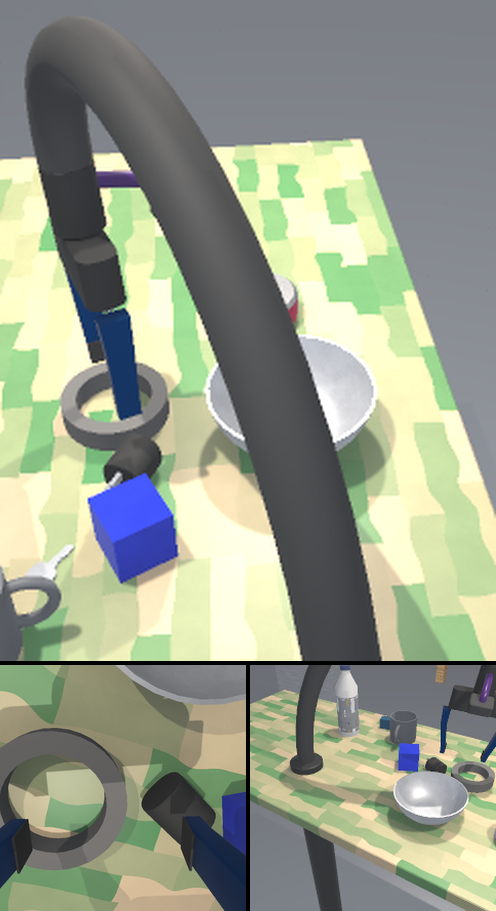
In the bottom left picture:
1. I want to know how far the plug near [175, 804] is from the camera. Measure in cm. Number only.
19.8
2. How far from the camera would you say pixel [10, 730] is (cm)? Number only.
20.6
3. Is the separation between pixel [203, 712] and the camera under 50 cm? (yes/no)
Yes.
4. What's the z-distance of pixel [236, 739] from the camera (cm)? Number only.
23.1
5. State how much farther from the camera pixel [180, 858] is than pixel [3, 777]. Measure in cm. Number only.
6.6
